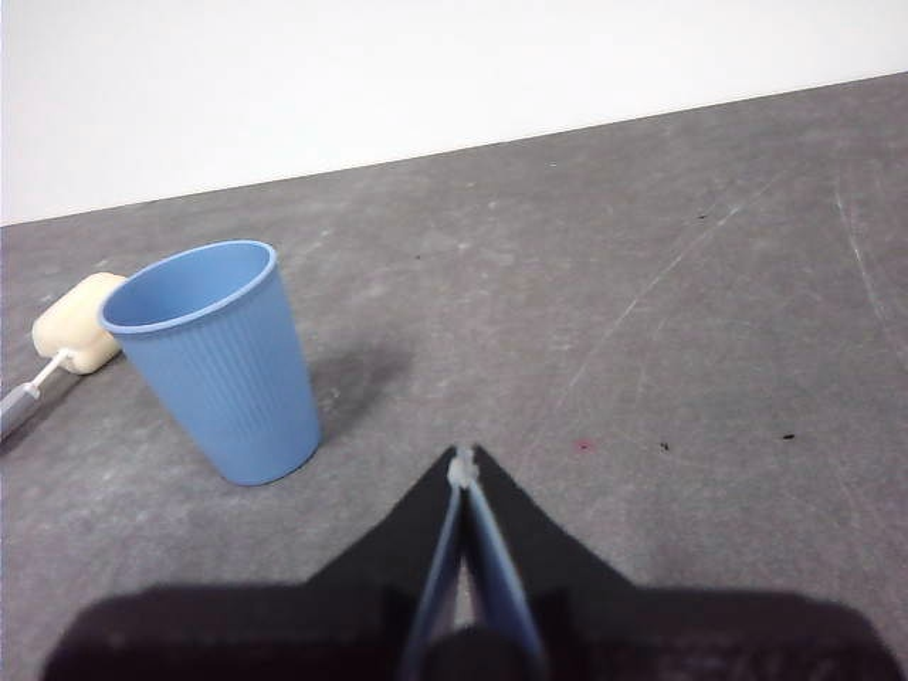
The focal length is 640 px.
A grasp on the blue cup requires a jaw opening of about 6.9 centimeters.
The object referred to as the blue cup is roughly 11.9 centimeters long.
